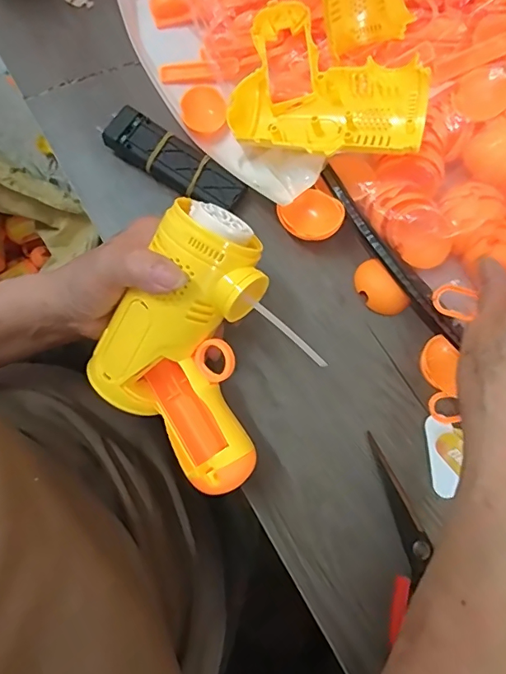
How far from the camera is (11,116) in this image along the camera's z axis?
1.12 m

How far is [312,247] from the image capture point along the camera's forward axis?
0.35 m

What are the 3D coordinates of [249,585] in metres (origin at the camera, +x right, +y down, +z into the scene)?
(-0.004, 0.220, 0.459)

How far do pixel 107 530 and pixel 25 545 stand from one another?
2.39 inches

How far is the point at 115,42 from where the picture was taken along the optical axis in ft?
1.19

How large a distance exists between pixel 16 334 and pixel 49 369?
10.6 centimetres

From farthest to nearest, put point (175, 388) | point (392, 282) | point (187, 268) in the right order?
point (392, 282)
point (175, 388)
point (187, 268)

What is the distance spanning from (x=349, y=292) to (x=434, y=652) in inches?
8.26

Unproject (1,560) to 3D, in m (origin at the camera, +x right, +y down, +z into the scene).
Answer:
(-0.100, 0.088, 0.197)

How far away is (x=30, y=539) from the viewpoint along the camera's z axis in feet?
0.70

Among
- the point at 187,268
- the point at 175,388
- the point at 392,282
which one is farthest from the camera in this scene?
the point at 392,282

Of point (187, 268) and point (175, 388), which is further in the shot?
point (175, 388)

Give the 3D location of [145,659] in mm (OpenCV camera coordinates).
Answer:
(-47, 139, 223)

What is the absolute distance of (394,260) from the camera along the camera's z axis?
1.080 ft

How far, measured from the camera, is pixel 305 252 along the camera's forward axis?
13.87 inches

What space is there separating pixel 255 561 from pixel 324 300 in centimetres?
25.2

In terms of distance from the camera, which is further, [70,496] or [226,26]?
[226,26]

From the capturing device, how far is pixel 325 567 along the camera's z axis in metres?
0.32

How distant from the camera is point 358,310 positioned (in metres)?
0.35

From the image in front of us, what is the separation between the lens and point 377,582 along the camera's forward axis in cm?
31.9

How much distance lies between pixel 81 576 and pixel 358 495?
17.6 centimetres

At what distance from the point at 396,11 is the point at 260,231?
18.6cm

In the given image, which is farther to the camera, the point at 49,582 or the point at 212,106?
the point at 212,106
